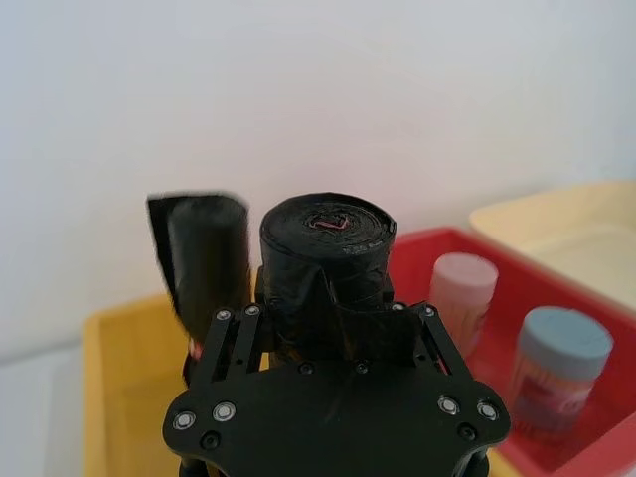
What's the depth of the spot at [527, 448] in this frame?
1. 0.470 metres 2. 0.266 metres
2.
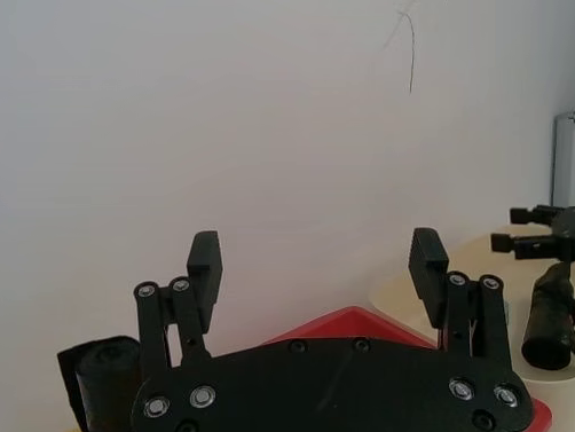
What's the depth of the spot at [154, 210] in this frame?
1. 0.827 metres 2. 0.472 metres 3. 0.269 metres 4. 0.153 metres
2.
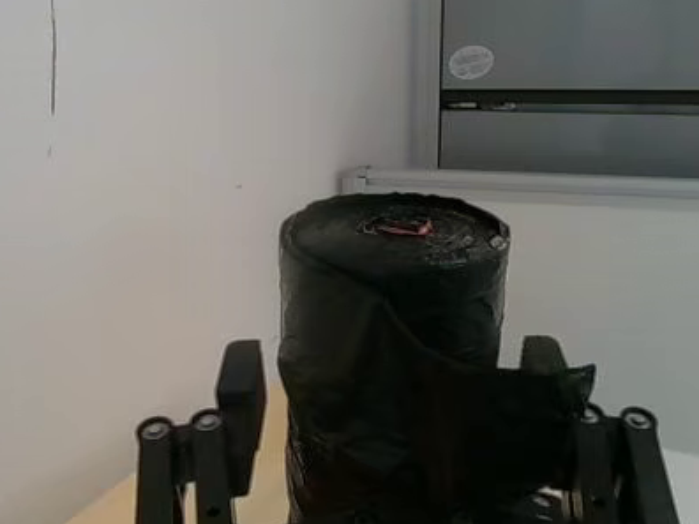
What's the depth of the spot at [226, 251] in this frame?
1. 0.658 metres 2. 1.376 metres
1.
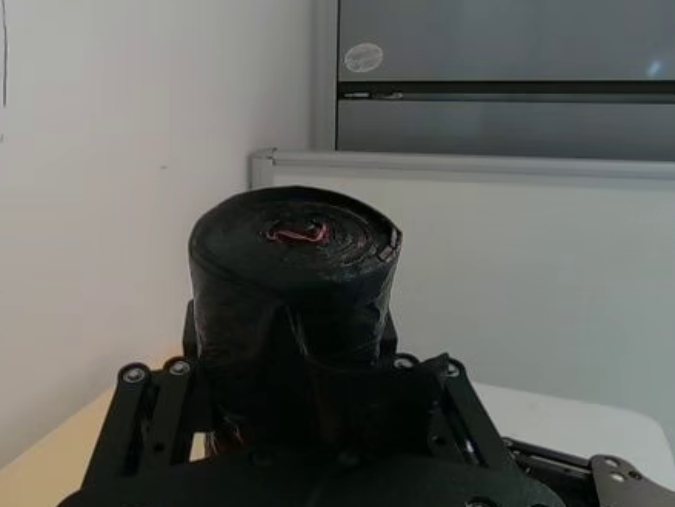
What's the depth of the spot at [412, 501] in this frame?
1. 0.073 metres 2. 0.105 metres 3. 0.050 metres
2.
